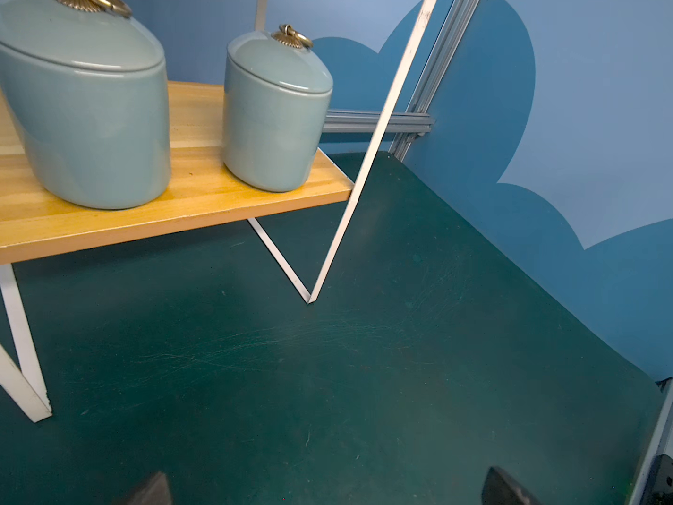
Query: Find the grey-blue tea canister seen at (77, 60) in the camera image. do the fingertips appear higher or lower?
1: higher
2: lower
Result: 2
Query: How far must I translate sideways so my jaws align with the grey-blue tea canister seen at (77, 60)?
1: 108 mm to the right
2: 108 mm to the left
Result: 2
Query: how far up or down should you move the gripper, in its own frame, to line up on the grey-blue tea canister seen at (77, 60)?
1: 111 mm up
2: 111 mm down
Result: 1
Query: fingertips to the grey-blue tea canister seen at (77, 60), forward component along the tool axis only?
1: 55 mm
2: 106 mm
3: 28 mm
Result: 2
